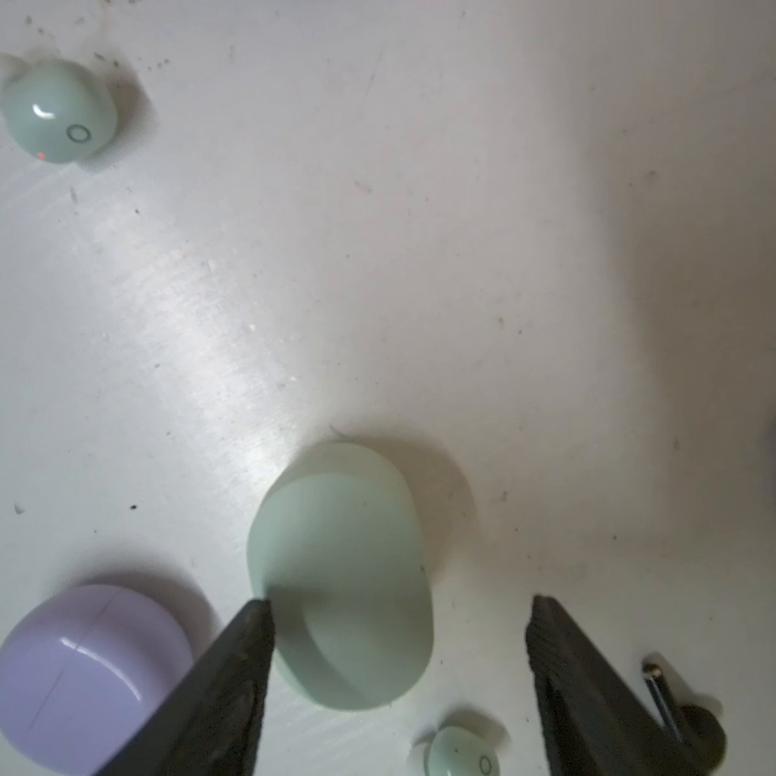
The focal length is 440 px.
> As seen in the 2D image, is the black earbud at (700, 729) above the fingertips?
no
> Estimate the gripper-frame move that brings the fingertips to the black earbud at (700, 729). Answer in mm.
right 90 millimetres, then down 59 millimetres, then forward 9 millimetres
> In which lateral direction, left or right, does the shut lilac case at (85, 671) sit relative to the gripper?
left
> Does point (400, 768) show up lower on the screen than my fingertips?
yes
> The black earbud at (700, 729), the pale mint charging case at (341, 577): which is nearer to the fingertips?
the pale mint charging case
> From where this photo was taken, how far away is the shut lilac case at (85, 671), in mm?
about 108 millimetres
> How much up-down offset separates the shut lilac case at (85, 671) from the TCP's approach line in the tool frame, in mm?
down 22 millimetres
